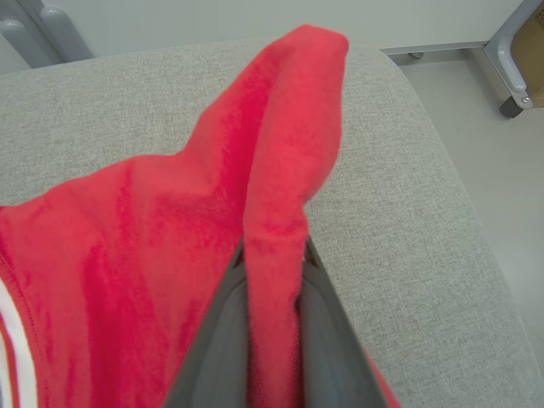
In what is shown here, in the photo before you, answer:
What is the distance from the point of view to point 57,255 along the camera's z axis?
154 mm

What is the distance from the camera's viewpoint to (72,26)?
0.410 m

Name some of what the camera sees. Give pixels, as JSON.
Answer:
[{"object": "garment", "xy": [156, 226]}]

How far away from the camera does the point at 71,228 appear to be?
163mm

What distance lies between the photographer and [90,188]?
0.540ft

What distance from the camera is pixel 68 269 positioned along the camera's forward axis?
0.499 ft

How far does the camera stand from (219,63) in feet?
0.703

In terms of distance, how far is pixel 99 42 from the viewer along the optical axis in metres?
0.443

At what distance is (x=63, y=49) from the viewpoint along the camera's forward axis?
438 mm
